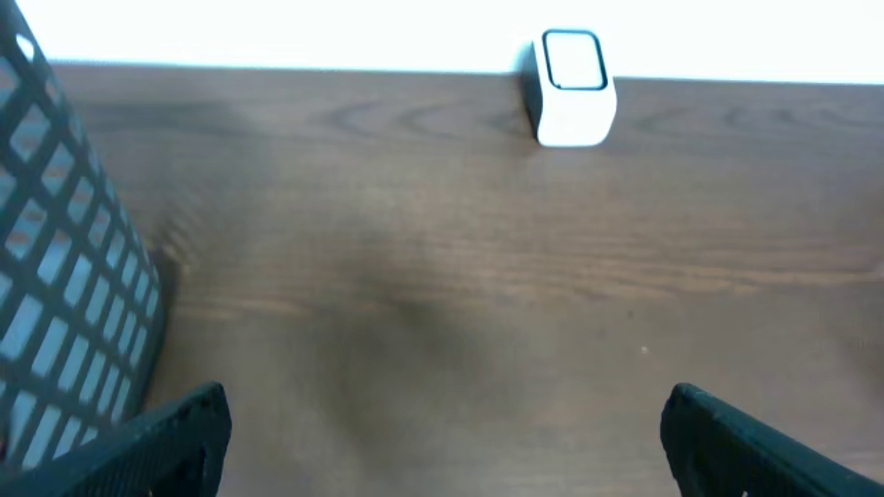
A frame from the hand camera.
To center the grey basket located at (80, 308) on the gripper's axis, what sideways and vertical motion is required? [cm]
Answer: left by 19.3 cm and down by 6.1 cm
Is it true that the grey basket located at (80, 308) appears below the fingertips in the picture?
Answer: no
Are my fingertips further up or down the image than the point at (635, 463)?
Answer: up
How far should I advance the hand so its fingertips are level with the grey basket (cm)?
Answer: 12.7 cm
